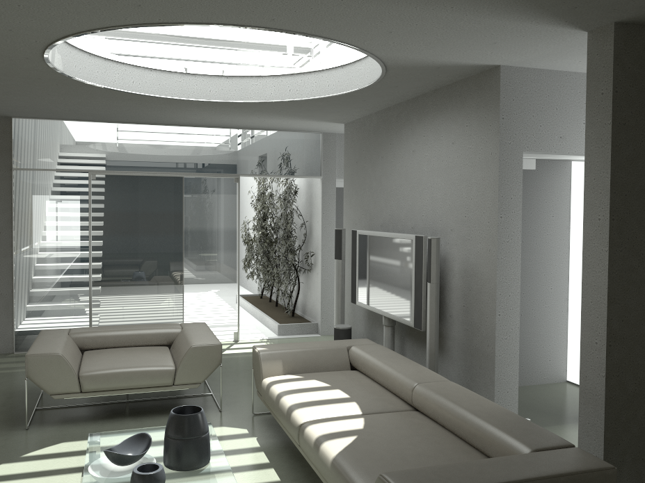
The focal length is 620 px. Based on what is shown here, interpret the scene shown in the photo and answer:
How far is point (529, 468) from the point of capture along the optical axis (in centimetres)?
263

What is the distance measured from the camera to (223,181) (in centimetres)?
769

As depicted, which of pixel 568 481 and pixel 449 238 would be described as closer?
pixel 568 481

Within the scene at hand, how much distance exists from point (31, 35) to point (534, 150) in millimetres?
3420

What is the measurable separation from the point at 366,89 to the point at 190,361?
2.70 m

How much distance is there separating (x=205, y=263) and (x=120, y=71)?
2960 mm

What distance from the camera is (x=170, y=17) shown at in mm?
3300

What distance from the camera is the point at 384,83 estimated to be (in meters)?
4.98

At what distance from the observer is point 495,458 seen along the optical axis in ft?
9.01

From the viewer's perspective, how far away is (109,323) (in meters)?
7.35

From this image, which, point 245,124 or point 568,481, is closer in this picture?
point 568,481

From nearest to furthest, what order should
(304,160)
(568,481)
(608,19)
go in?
(568,481), (608,19), (304,160)

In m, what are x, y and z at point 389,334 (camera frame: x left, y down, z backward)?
(-0.63, 0.87, -5.75)

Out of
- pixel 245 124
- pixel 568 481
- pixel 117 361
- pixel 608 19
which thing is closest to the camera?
pixel 568 481

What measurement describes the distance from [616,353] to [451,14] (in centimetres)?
207

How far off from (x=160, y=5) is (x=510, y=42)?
6.82ft

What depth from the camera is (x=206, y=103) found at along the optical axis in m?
5.96

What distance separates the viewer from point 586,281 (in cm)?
357

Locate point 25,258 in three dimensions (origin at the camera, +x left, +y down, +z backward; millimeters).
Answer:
(3415, 200, -7059)

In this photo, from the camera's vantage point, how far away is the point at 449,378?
505cm

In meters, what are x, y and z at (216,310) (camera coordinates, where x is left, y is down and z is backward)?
(1.33, 0.87, -7.75)

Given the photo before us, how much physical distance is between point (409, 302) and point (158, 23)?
3.00 metres

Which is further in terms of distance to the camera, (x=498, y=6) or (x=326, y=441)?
(x=326, y=441)
